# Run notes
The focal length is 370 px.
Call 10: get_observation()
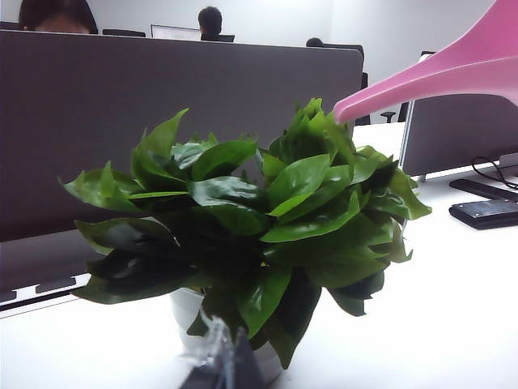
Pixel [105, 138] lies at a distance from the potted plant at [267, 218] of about 44.3 centimetres.
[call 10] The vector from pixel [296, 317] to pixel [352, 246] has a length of 6.7 centimetres.
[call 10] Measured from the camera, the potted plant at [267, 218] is 25.0 centimetres away.
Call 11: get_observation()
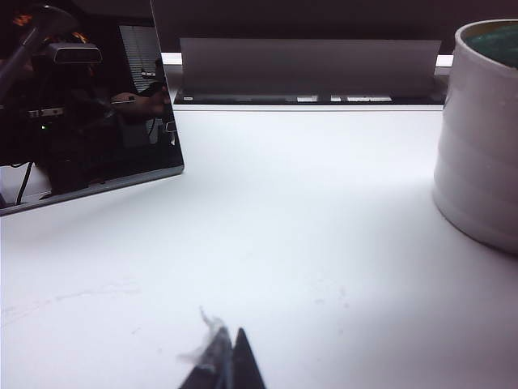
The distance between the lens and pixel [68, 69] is 28.1 centimetres.
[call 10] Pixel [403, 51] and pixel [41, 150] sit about 463.4 centimetres from each other.
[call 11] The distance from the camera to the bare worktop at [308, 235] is 28.8 centimetres.
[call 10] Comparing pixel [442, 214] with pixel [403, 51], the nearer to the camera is pixel [442, 214].
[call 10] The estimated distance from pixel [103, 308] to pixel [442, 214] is 72.5 centimetres.
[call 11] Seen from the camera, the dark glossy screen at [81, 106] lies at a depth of 29.5 centimetres.
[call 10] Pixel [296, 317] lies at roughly 24.9 centimetres from the camera.
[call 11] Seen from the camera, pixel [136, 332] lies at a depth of 22.0 centimetres.
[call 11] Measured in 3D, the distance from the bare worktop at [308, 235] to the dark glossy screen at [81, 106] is 20.7 centimetres.
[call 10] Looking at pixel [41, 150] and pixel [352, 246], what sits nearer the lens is pixel [352, 246].
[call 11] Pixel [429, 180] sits 34.9 centimetres from the camera.
